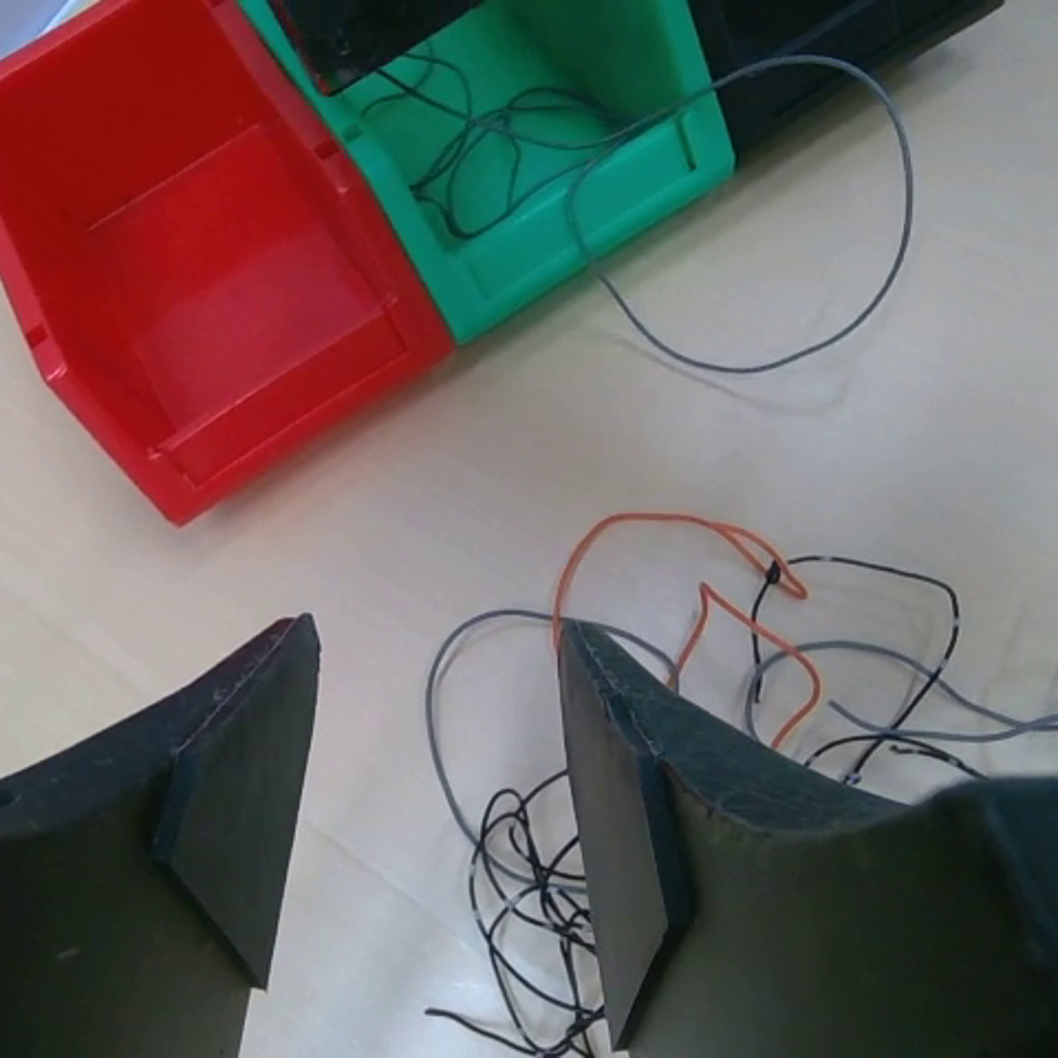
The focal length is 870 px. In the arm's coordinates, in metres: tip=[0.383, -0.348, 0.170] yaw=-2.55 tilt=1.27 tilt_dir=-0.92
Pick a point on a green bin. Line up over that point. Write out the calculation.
Green bin: at (627, 56)
Spot straight below the gripper: (538, 749)
Error right in the image ≈ 0.048 m
Error up in the image ≈ 0.241 m
Image right, in the arm's axes = (cos(yaw), sin(yaw)) = (cos(-2.55), sin(-2.55)) = (-0.830, -0.558)
Image up, in the arm's axes = (-sin(yaw), cos(yaw)) = (0.558, -0.830)
Move = error right × image right + error up × image up = 0.048 × (-0.830, -0.558) + 0.241 × (0.558, -0.830) = (0.095, -0.227) m
New position = tip + move = (0.383, -0.348) + (0.095, -0.227) = (0.478, -0.575) m
Length of the move = √(0.095² + (-0.227)²) = 0.246 m
Lined up before moving (within 0.02 m)? 0.246 ≥ 0.02, so no
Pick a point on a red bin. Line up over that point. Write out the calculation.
Red bin: at (210, 281)
Spot straight below the gripper: (538, 749)
Error right in the image ≈ -0.131 m
Error up in the image ≈ 0.196 m
Image right, in the arm's axes = (cos(yaw), sin(yaw)) = (cos(-2.55), sin(-2.55)) = (-0.830, -0.558)
Image up, in the arm's axes = (-sin(yaw), cos(yaw)) = (0.558, -0.830)
Move = error right × image right + error up × image up = -0.131 × (-0.830, -0.558) + 0.196 × (0.558, -0.830) = (0.218, -0.090) m
New position = tip + move = (0.383, -0.348) + (0.218, -0.090) = (0.601, -0.438) m
Length of the move = √(0.218² + (-0.090)²) = 0.236 m
Lined up before moving (within 0.02 m)? 0.236 ≥ 0.02, so no
